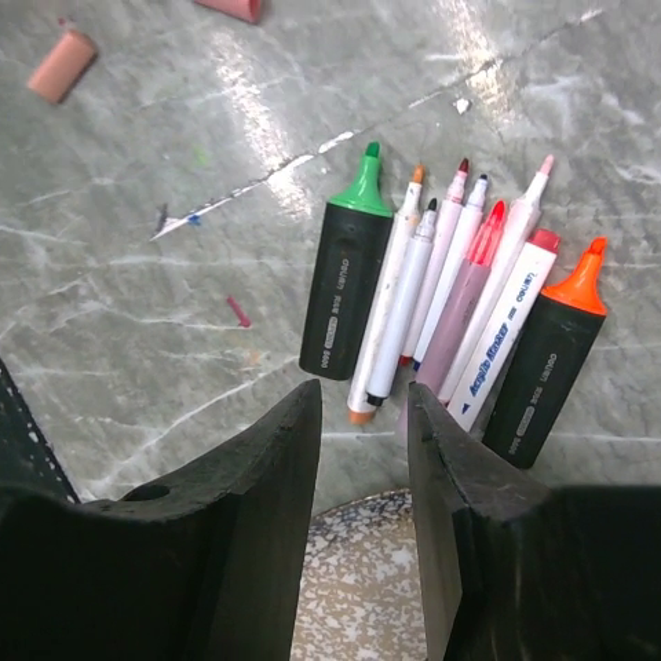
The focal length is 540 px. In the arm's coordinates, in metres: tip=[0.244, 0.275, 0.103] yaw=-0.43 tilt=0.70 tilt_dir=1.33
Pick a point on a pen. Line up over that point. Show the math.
Pen: pixel (417, 255)
Spot straight below the gripper: (397, 338)
Offset right in the image ≈ 0.007 m
Offset up in the image ≈ 0.034 m
Image right, in the arm's axes = (cos(yaw), sin(yaw)) = (cos(-0.43), sin(-0.43)) = (0.909, -0.417)
Image up, in the arm's axes = (-sin(yaw), cos(yaw)) = (0.417, 0.909)
Move = offset right × image right + offset up × image up = 0.007 × (0.909, -0.417) + 0.034 × (0.417, 0.909) = (0.021, 0.028) m
New position = tip + move = (0.244, 0.275) + (0.021, 0.028) = (0.265, 0.303) m
Length of the move = √(0.021² + 0.028²) = 0.035 m
Lined up before moving (within 0.02 m)? 0.035 ≥ 0.02, so no
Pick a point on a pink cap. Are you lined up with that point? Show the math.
Pink cap: pixel (546, 240)
Spot straight below the gripper: (397, 338)
Offset right in the image ≈ 0.057 m
Offset up in the image ≈ 0.041 m
Image right, in the arm's axes = (cos(yaw), sin(yaw)) = (cos(-0.43), sin(-0.43)) = (0.909, -0.417)
Image up, in the arm's axes = (-sin(yaw), cos(yaw)) = (0.417, 0.909)
Move = offset right × image right + offset up × image up = 0.057 × (0.909, -0.417) + 0.041 × (0.417, 0.909) = (0.069, 0.014) m
New position = tip + move = (0.244, 0.275) + (0.069, 0.014) = (0.313, 0.289) m
Length of the move = √(0.069² + 0.014²) = 0.070 m
Lined up (within 0.02 m)? 0.070 ≥ 0.02, so no
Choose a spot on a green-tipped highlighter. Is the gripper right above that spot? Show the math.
Green-tipped highlighter: pixel (357, 226)
Spot straight below the gripper: (397, 338)
Offset right in the image ≈ -0.016 m
Offset up in the image ≈ 0.045 m
Image right, in the arm's axes = (cos(yaw), sin(yaw)) = (cos(-0.43), sin(-0.43)) = (0.909, -0.417)
Image up, in the arm's axes = (-sin(yaw), cos(yaw)) = (0.417, 0.909)
Move = offset right × image right + offset up × image up = -0.016 × (0.909, -0.417) + 0.045 × (0.417, 0.909) = (0.004, 0.048) m
New position = tip + move = (0.244, 0.275) + (0.004, 0.048) = (0.248, 0.323) m
Length of the move = √(0.004² + 0.048²) = 0.048 m
Lined up (within 0.02 m)? 0.048 ≥ 0.02, so no
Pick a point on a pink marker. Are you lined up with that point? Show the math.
Pink marker: pixel (473, 274)
Spot straight below the gripper: (397, 338)
Offset right in the image ≈ 0.030 m
Offset up in the image ≈ 0.027 m
Image right, in the arm's axes = (cos(yaw), sin(yaw)) = (cos(-0.43), sin(-0.43)) = (0.909, -0.417)
Image up, in the arm's axes = (-sin(yaw), cos(yaw)) = (0.417, 0.909)
Move = offset right × image right + offset up × image up = 0.030 × (0.909, -0.417) + 0.027 × (0.417, 0.909) = (0.039, 0.012) m
New position = tip + move = (0.244, 0.275) + (0.039, 0.012) = (0.283, 0.287) m
Length of the move = √(0.039² + 0.012²) = 0.041 m
Lined up (within 0.02 m)? 0.041 ≥ 0.02, so no
